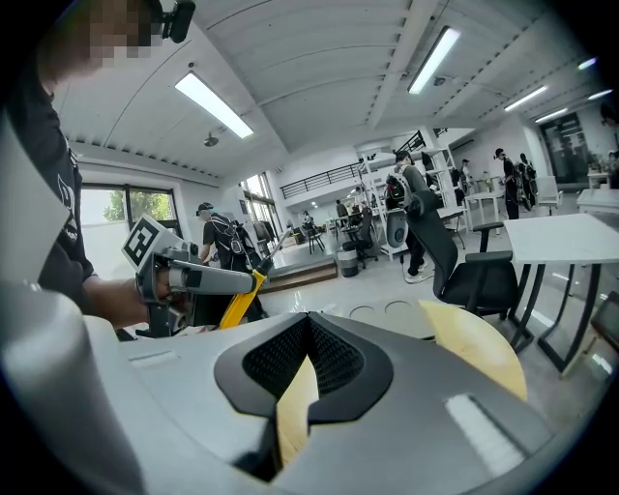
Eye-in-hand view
Q1. Measure pixel (404, 322) to pixel (240, 131), straight line.
A) 5.05 m
B) 2.34 m
C) 10.89 m
A1. B) 2.34 m

Q2. Judging from the image, how far is pixel (240, 113) from pixel (281, 189)?
A) 5.72 m
B) 2.54 m
C) 3.81 m
A2. C) 3.81 m

Q3. Say the depth of pixel (289, 168).
A) 5.02 m
B) 14.72 m
C) 7.18 m
D) 10.28 m
A3. A) 5.02 m

